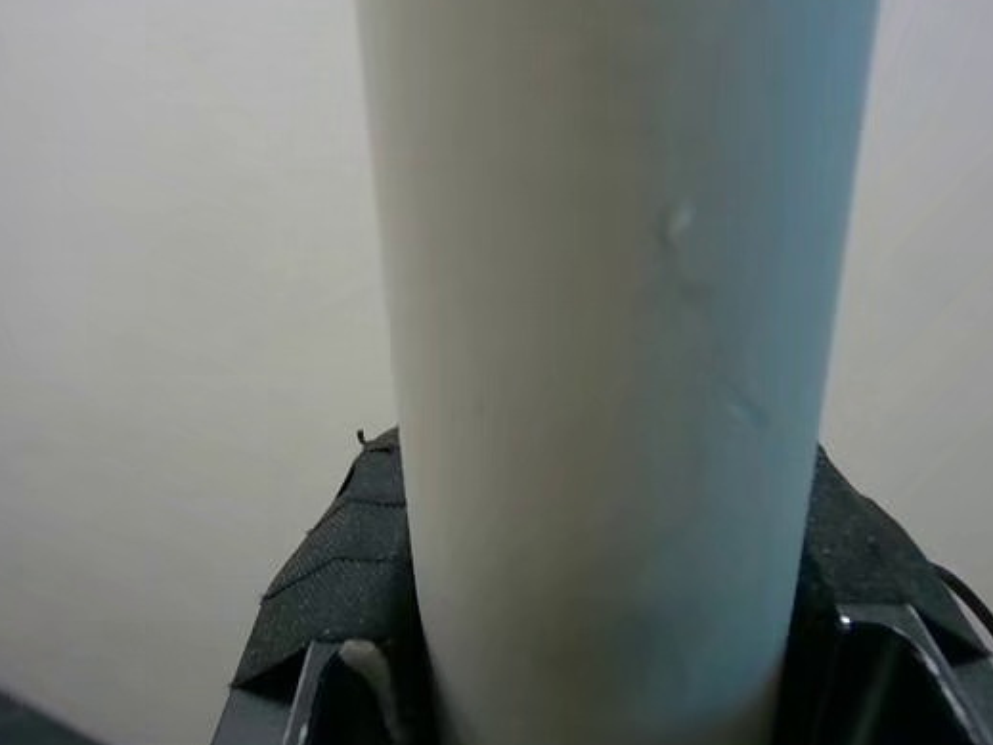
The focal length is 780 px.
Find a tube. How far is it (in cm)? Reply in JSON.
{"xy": [617, 345], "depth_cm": 5.4}
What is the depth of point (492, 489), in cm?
5.7
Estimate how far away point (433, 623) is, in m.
0.07
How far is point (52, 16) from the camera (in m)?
0.39
